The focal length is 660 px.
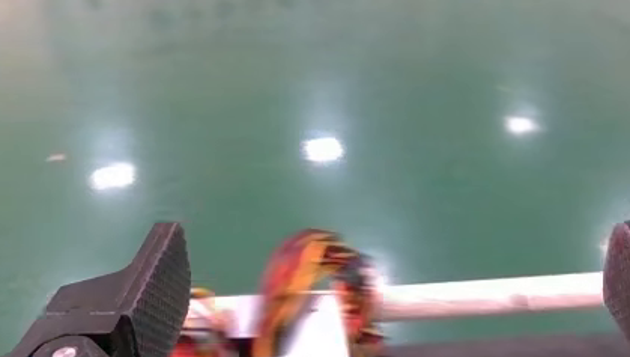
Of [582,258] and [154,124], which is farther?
[154,124]

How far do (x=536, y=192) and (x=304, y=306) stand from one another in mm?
1737

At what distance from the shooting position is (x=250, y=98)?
2493 mm

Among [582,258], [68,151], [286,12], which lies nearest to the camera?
[582,258]

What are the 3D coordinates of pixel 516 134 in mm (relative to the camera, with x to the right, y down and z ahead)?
(697, -150, 2237)

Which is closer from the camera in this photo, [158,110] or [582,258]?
[582,258]

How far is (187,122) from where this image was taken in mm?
2372

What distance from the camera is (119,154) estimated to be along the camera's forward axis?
2221 millimetres

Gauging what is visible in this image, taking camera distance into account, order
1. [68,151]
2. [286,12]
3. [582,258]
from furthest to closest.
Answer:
[286,12] > [68,151] > [582,258]

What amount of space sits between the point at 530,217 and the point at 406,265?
1.398ft

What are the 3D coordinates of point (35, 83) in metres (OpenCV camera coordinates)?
(-1.092, -0.369, 2.643)

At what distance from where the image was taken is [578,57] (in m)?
2.69

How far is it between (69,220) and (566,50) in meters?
2.06

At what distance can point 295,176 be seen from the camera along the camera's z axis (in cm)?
207.7

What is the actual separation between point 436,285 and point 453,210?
4.796 ft

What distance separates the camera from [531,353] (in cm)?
47.7

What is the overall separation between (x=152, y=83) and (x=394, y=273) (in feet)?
4.50

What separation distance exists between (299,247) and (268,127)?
6.431ft

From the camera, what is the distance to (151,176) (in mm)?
2108

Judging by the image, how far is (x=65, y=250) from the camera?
73.07 inches

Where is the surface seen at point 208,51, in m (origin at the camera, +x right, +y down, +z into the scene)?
(-0.445, -0.530, 2.815)

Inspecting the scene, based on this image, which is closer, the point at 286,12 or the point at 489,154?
the point at 489,154

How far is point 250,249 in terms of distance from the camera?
1814 millimetres
